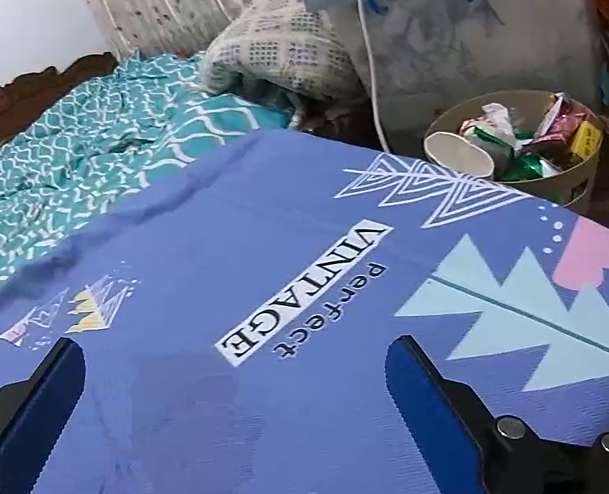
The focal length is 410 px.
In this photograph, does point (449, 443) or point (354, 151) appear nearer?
point (449, 443)

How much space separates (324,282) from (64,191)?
1.101 m

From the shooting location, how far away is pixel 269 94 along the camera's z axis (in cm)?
89.6

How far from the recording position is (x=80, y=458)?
25.3 cm

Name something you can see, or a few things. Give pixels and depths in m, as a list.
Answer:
- trash bin [518,143]: 0.399 m
- blue-clothed table [301,409]: 0.239 m

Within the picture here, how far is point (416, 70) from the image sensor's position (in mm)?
577

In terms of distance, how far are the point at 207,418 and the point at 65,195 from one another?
40.17 inches

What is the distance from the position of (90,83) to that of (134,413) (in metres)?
2.339

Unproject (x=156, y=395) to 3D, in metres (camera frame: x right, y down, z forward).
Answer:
(-0.110, 0.116, 0.288)

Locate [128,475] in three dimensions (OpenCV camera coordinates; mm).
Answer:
(-114, 159, 232)

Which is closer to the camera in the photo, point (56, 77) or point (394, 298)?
point (394, 298)

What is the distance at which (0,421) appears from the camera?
0.209 feet

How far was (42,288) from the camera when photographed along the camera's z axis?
55.7 centimetres

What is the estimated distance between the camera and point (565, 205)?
35.6 centimetres

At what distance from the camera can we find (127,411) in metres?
0.283

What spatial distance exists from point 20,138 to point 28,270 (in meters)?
1.703

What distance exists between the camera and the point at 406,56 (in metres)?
0.568

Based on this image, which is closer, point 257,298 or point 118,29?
point 257,298
